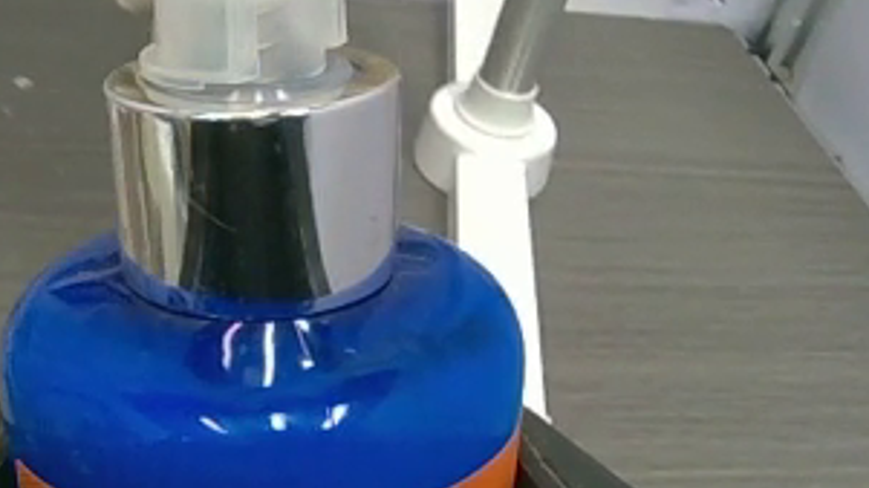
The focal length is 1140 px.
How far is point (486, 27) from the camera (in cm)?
56.1
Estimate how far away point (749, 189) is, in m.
0.527
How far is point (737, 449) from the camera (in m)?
0.400
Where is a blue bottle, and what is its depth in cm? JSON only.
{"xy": [261, 388], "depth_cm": 10.2}
